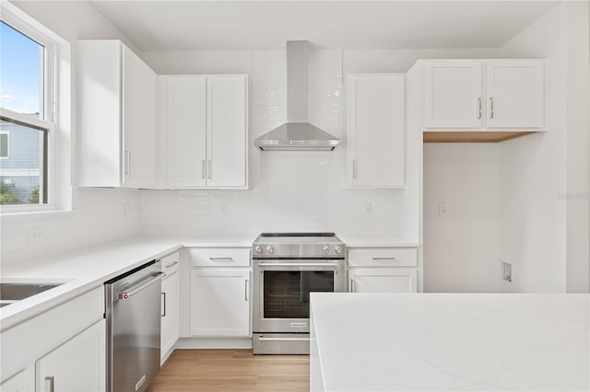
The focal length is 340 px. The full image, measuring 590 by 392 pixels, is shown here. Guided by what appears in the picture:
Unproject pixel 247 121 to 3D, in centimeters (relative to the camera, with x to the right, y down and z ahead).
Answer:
(-44, -68, 316)

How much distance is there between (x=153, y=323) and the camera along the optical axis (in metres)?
2.25

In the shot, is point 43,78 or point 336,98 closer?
point 43,78

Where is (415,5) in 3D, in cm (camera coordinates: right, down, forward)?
(91, -145, 261)

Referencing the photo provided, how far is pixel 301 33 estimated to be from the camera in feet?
10.1

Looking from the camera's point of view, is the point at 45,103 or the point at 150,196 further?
the point at 150,196

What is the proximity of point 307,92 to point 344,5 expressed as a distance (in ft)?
3.00

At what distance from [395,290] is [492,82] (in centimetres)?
190

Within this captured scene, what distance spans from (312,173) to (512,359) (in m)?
2.83

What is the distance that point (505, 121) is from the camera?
2.81 metres

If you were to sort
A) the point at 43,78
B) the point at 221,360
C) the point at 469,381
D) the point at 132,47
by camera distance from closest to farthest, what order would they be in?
the point at 469,381 < the point at 43,78 < the point at 221,360 < the point at 132,47

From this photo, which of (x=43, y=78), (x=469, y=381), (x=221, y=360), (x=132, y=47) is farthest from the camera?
(x=132, y=47)

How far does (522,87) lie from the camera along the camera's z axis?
2.78 meters

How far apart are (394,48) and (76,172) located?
9.82 ft

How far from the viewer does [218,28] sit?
2945mm

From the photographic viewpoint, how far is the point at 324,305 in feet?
3.57

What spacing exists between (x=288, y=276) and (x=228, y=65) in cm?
215

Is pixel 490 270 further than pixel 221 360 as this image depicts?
Yes

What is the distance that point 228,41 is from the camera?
3229 mm

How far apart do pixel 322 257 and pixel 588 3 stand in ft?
8.97

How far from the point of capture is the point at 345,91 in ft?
10.9

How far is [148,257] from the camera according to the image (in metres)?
2.18

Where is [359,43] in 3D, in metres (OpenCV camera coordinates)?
(0.62, -1.46, 3.29)
